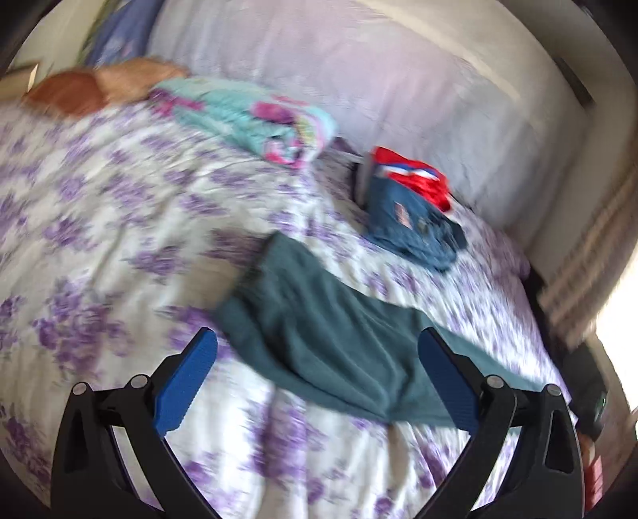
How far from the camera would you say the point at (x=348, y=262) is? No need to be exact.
33 cm
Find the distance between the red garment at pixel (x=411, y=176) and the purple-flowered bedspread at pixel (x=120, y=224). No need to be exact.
59 cm
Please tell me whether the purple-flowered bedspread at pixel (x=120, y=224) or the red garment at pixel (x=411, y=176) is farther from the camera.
the red garment
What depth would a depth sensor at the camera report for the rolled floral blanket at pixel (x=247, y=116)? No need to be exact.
43 cm
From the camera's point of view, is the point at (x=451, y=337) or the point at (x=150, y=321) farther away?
the point at (x=451, y=337)
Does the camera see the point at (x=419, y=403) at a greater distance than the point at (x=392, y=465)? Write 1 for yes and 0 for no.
1
